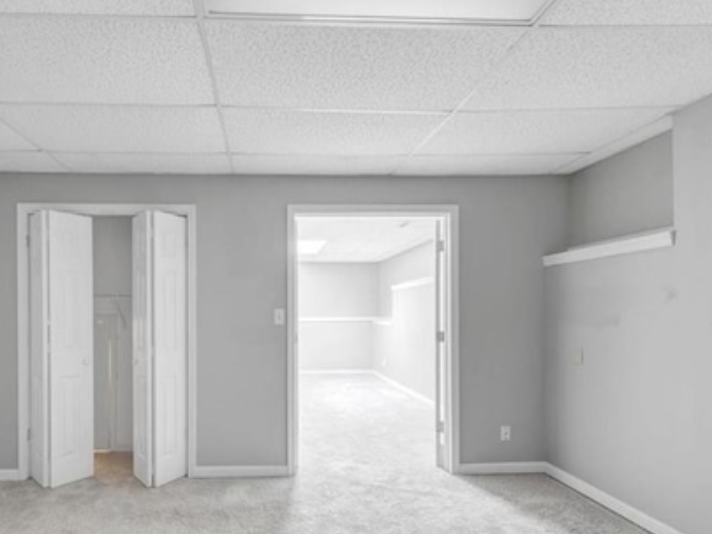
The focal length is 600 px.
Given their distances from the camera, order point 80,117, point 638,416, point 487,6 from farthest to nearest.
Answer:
1. point 638,416
2. point 80,117
3. point 487,6

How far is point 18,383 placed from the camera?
4108 mm

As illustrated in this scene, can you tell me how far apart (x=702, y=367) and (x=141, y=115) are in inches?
121

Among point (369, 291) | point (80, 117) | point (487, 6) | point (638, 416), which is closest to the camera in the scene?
point (487, 6)

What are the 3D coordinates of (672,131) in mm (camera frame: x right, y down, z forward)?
(1727, -739, 3539)

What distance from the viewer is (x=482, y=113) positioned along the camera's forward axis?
3.23 meters

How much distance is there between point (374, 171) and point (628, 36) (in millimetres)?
2208

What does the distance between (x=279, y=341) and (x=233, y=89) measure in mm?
2166

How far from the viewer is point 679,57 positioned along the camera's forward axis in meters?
2.61

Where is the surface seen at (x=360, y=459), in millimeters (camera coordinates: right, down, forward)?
(29, 1582, 4893)

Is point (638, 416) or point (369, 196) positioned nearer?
point (638, 416)

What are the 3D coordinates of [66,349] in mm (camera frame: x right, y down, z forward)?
(-2094, 597, 4149)

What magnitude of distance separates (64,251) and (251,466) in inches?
81.4

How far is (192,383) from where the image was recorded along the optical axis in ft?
14.0

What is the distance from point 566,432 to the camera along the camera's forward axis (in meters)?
4.35

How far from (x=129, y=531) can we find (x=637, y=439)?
2.94m

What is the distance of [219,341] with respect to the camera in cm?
435

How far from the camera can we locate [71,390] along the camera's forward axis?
164 inches

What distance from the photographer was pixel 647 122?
347 centimetres

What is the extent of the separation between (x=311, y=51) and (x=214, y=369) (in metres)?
2.65

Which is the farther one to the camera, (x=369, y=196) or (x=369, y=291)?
(x=369, y=291)

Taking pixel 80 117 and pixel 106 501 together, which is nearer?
pixel 80 117

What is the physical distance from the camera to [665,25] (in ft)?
7.63
